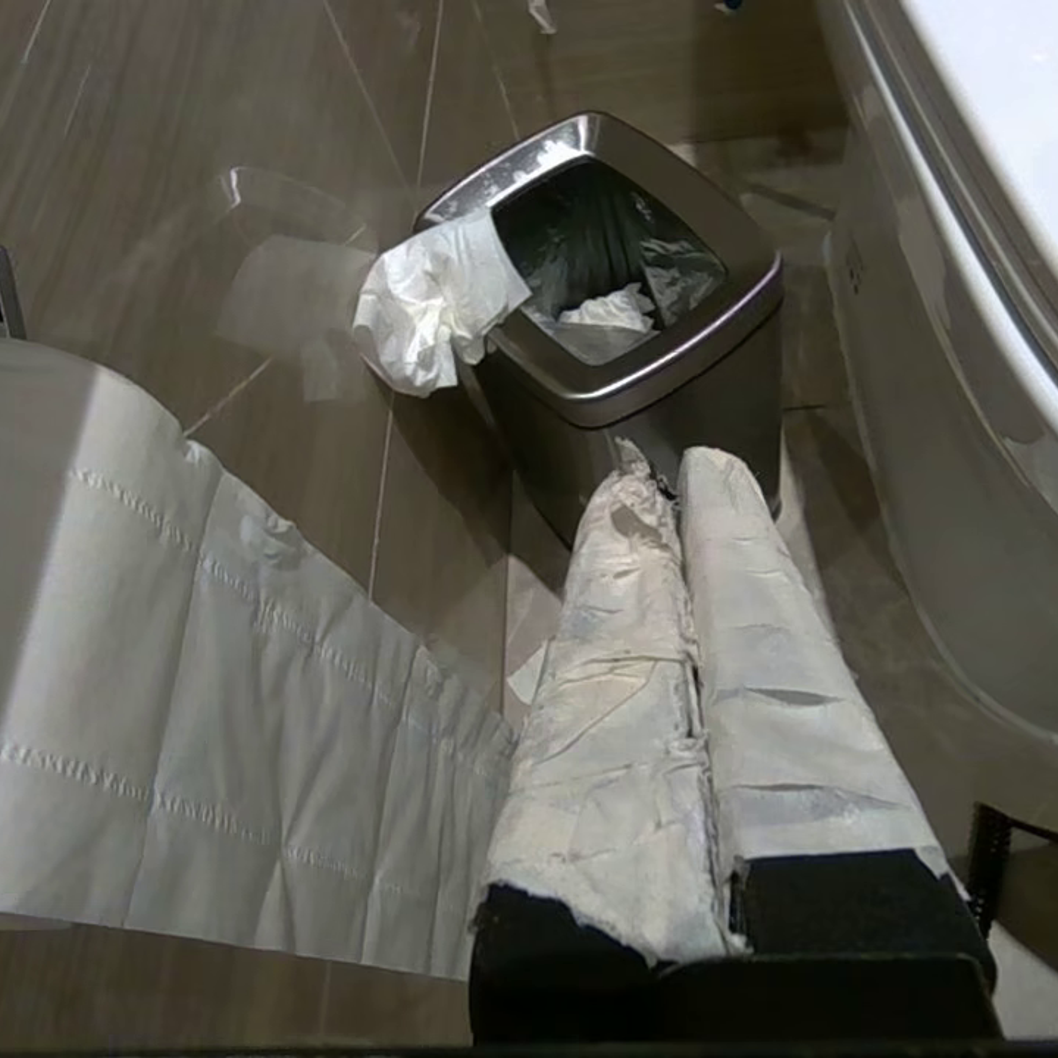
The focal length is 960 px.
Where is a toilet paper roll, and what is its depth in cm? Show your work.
Position in the image: (91, 717)
Opposite edges: (70, 920), (121, 378)
Span in pixels = √((121 − 70)² + (920 − 378)²) = 544 px
True span ≈ 10.0 cm
Distance = focal length × true span ÷ span in pixels = 960 × 10.0 ÷ 544 = 17.6 cm
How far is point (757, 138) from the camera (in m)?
1.03
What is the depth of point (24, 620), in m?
0.16
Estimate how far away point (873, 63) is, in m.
0.45
